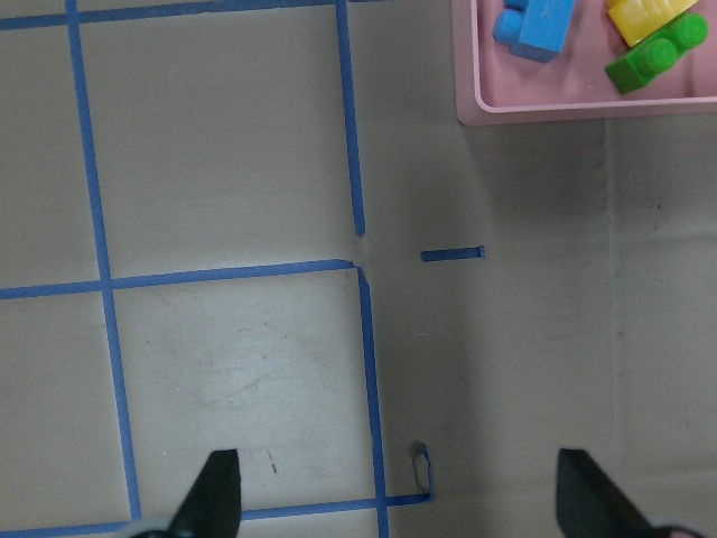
Lining the jaws up with the blue block @ (533, 27) requires a translation of 0.134 m to the right and 0.234 m up.
To be level with the blue block @ (533, 27), the gripper must still advance 0.318 m.
